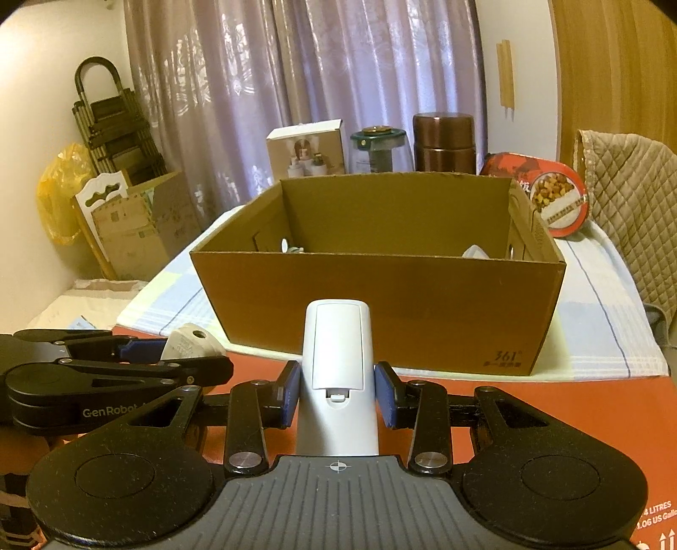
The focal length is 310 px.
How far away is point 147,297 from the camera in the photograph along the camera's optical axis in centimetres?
47.9

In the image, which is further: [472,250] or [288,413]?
[472,250]

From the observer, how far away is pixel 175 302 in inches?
17.88

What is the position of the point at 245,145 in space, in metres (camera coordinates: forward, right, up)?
(1.472, -0.479, 0.767)

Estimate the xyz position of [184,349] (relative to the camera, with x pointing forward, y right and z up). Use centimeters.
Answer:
(18.7, -9.9, -3.7)

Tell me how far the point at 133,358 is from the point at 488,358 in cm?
28.8

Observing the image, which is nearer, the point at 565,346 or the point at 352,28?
the point at 565,346

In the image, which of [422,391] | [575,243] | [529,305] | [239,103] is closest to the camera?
[422,391]

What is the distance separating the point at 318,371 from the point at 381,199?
329mm

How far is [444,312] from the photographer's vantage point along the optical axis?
0.786ft

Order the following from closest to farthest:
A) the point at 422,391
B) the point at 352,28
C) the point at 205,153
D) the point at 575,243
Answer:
the point at 422,391
the point at 575,243
the point at 352,28
the point at 205,153

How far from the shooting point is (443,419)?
0.238 feet

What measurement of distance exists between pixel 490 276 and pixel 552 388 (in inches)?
5.68

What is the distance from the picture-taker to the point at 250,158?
4.966 ft

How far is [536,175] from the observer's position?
0.43m

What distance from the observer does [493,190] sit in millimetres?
356

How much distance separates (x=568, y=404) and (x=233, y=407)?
0.29 metres

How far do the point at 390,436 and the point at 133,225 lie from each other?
122.3 centimetres

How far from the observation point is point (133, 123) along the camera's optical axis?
1.44 meters

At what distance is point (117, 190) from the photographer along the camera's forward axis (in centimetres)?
121.8

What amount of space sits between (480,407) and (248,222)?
0.36 meters

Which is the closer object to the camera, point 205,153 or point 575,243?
point 575,243

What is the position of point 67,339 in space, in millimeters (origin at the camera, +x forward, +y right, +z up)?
(156, -185, -32)
